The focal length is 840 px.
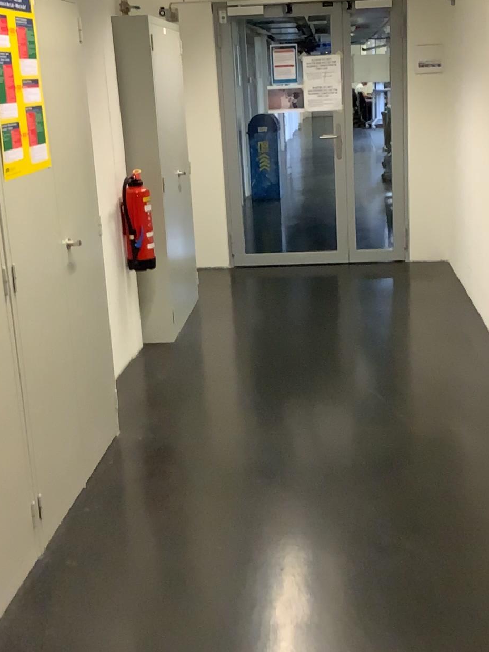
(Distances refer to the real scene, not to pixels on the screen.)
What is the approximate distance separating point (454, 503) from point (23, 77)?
6.95 feet

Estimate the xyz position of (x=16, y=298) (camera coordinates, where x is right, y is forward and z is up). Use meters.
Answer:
(-0.73, 2.73, 0.09)

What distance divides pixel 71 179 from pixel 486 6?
8.45 feet

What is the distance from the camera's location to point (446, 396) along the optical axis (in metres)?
4.03

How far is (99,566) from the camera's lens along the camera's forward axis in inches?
112

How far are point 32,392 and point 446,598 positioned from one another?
1.47m

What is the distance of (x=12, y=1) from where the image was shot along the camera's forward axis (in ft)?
8.85

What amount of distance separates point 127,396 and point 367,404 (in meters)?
1.19

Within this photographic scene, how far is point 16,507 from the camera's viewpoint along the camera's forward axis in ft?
8.92

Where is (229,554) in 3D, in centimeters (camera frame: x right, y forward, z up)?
(-5, 285, -75)

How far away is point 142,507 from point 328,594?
0.88 m

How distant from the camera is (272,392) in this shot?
4.24m

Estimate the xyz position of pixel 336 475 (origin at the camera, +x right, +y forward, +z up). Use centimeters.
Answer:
(36, 334, -59)

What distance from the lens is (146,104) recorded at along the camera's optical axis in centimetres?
483

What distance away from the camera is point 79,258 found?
11.3 feet

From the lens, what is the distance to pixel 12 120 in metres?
2.71

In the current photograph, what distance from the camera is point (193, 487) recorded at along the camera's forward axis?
3.33 metres
